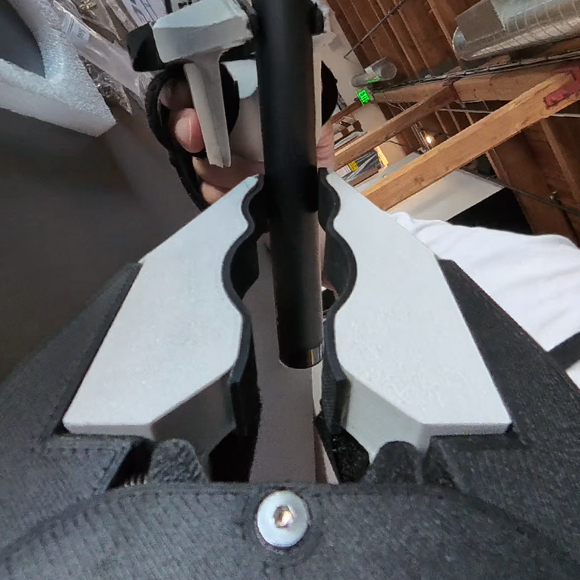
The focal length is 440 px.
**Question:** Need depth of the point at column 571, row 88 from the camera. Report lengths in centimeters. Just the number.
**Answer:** 257

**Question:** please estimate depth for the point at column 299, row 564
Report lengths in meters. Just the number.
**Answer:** 0.05

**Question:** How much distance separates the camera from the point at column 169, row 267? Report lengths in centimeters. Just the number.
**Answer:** 9

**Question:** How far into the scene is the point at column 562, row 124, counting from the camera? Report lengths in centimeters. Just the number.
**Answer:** 363

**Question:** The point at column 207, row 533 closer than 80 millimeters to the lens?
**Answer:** Yes.

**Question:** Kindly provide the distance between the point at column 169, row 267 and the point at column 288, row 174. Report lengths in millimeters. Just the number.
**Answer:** 50

